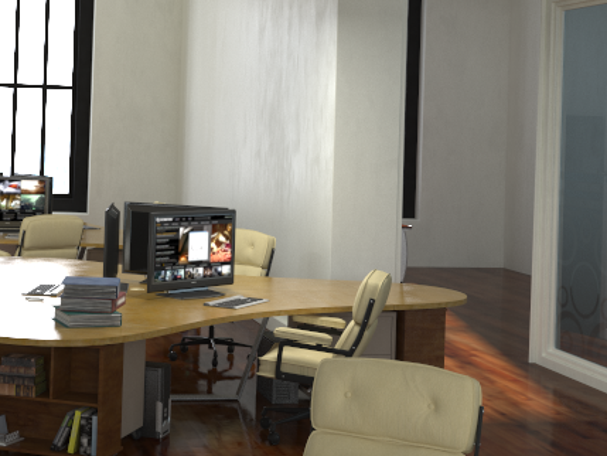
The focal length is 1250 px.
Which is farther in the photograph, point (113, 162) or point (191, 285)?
point (113, 162)

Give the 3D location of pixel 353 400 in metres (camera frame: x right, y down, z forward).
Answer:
(0.17, 0.62, 4.66)

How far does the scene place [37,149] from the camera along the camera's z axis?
78.2 feet

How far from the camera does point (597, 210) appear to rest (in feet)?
32.0

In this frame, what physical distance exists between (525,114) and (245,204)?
19.3 ft

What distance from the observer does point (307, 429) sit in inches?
312

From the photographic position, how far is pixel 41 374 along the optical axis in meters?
6.79

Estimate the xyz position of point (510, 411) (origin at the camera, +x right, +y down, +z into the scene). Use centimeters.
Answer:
(137, 121, 873)

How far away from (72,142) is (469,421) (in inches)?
499

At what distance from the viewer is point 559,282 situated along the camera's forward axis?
10.4 m

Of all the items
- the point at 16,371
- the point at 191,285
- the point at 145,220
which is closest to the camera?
the point at 16,371

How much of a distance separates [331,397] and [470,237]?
1335cm

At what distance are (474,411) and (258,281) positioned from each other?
186 inches

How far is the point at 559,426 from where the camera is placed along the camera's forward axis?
8.35m

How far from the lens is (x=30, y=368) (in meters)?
6.68

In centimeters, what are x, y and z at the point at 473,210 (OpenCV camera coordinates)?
(234, -27, 1781)

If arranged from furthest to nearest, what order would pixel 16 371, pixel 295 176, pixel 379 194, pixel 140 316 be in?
pixel 295 176
pixel 379 194
pixel 140 316
pixel 16 371

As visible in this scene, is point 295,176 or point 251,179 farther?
point 251,179

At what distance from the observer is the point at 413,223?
57.7 ft

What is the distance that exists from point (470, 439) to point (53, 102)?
66.9 ft

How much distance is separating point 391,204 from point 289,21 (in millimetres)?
2178

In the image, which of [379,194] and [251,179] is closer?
[379,194]

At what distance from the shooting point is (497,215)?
58.8ft
